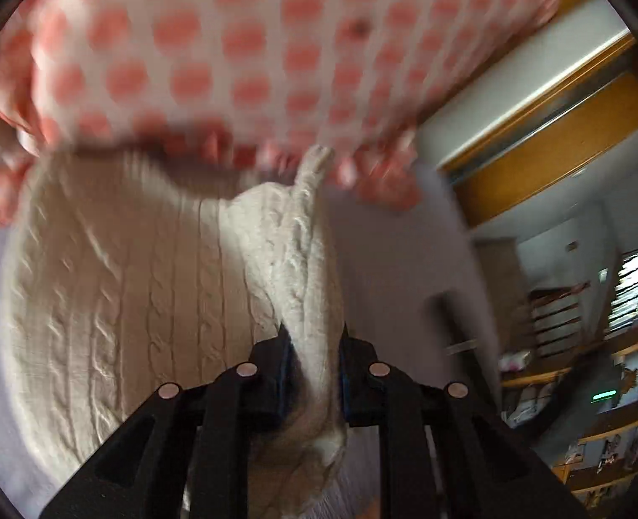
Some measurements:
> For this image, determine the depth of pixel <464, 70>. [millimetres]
196 mm.
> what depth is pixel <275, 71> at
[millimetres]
145 mm.
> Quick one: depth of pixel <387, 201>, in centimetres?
31.9 cm.
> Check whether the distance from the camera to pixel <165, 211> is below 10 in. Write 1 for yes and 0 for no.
1
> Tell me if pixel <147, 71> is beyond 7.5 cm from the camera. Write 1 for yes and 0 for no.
1
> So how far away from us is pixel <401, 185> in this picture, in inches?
13.4 in.
